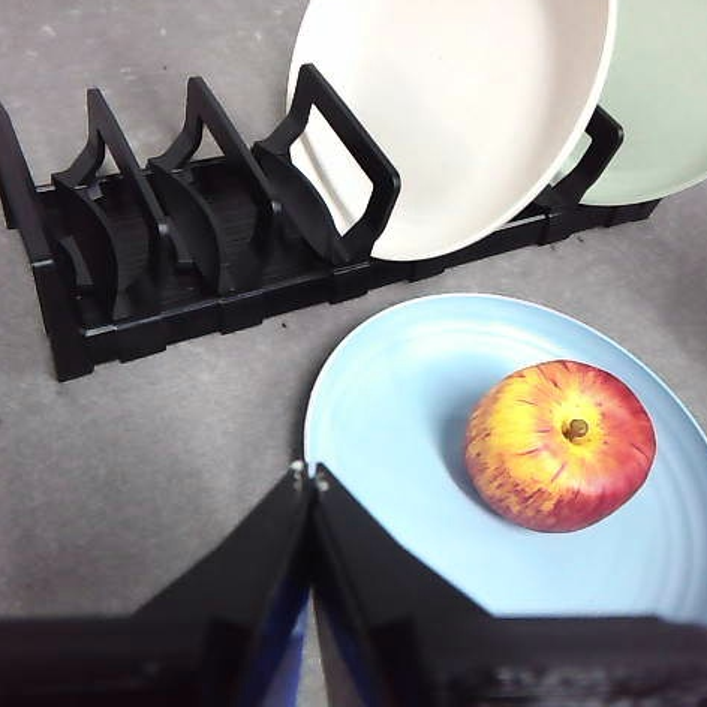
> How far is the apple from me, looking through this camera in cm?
That's 27.6 centimetres.
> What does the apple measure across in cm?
I'd estimate 7.6 centimetres.
